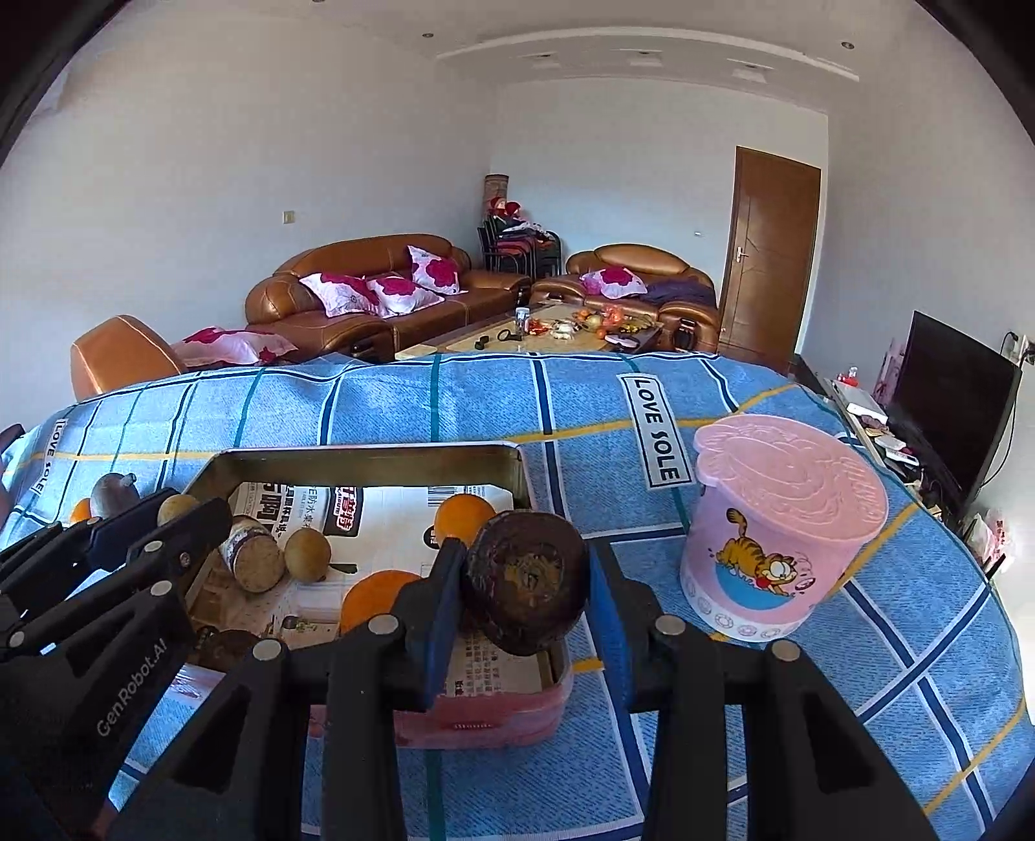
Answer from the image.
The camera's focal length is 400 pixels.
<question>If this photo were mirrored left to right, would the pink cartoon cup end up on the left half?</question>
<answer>yes</answer>
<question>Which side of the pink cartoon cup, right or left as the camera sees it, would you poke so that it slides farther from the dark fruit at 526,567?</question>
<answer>left</answer>
